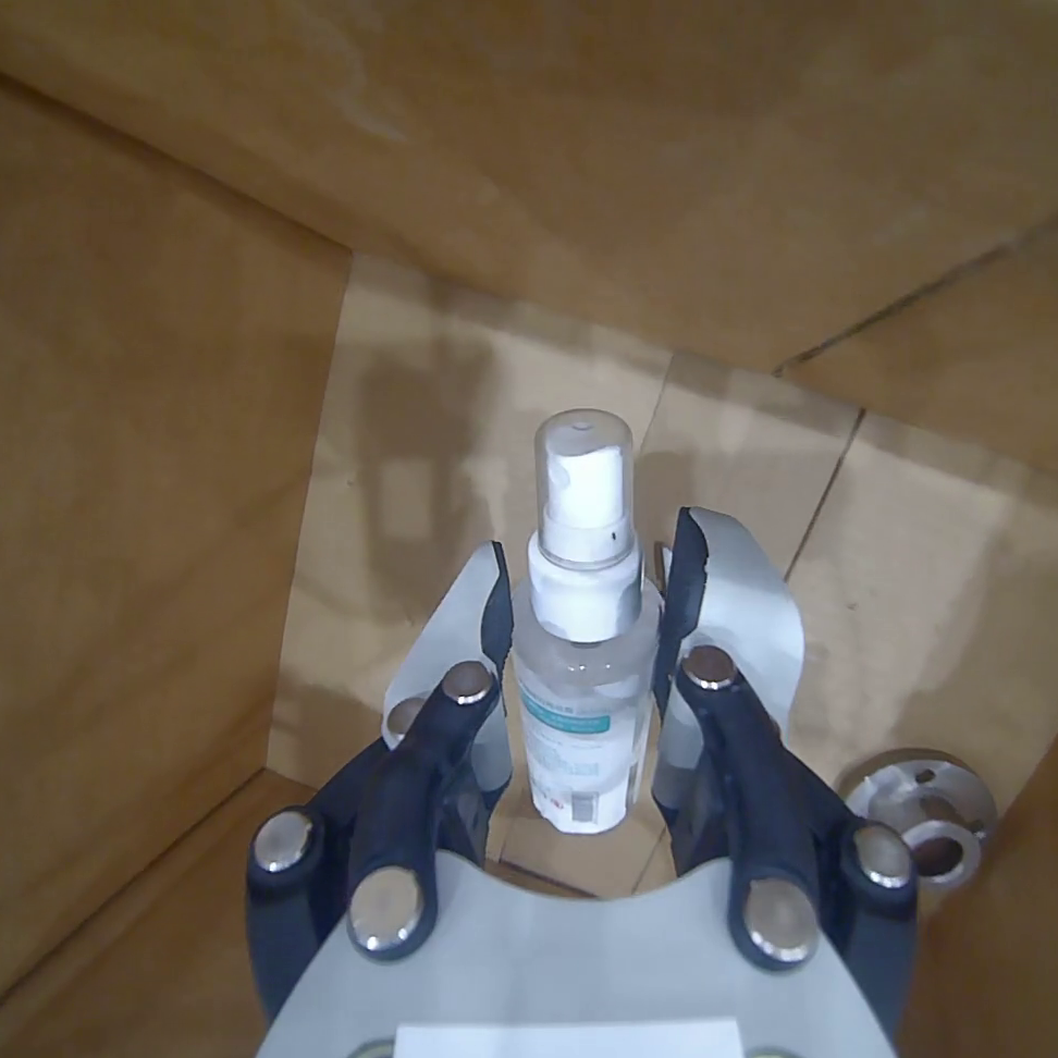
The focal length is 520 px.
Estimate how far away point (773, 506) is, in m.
0.173
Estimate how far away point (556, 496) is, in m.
0.098
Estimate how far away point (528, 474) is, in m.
0.181
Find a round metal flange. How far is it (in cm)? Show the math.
Location: (925, 796)
Edges: (878, 755), (979, 861)
Size in the image = √((979 − 878)² + (861 − 755)²) = 146 px
True size ≈ 5.2 cm
Depth = focal length × true size / size in the image = 520 × 5.2 / 146 = 18.5 cm
